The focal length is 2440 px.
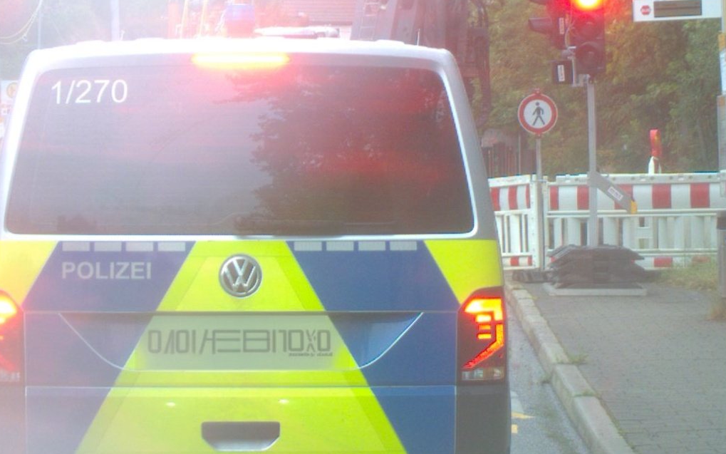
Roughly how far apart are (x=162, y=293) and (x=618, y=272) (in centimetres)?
1563

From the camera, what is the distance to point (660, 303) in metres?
22.3

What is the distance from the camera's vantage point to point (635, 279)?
23.2 m

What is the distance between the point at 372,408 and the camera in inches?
312

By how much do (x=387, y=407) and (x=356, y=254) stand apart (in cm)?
50

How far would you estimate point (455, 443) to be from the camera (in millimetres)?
7911

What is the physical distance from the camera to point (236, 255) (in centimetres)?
786

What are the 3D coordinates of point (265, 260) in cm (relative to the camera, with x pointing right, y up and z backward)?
(-32, -11, -787)

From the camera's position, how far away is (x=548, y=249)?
27.6m

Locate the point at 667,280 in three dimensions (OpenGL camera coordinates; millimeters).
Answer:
(2867, -498, -23224)

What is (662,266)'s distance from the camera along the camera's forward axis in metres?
25.1

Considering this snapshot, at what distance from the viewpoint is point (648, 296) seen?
23.1m

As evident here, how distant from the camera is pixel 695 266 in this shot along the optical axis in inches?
984

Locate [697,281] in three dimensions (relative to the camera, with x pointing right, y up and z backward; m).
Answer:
(3.33, -0.54, -24.55)
